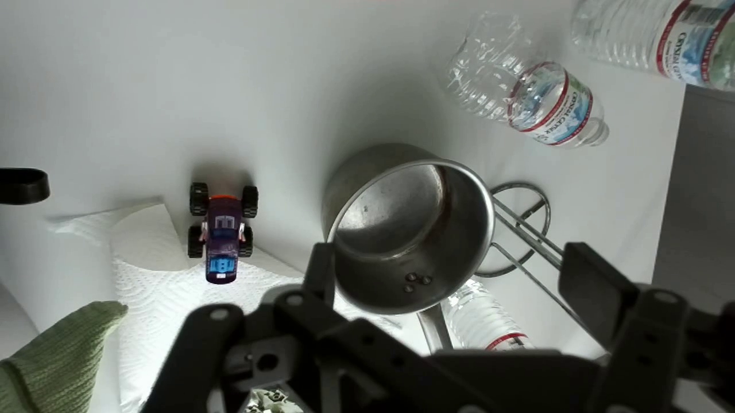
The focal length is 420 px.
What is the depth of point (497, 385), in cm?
8.6
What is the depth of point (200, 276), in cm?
35.3
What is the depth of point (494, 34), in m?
0.343
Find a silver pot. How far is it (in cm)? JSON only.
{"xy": [406, 208], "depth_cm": 43.0}
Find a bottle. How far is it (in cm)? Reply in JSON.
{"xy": [514, 88], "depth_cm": 35.9}
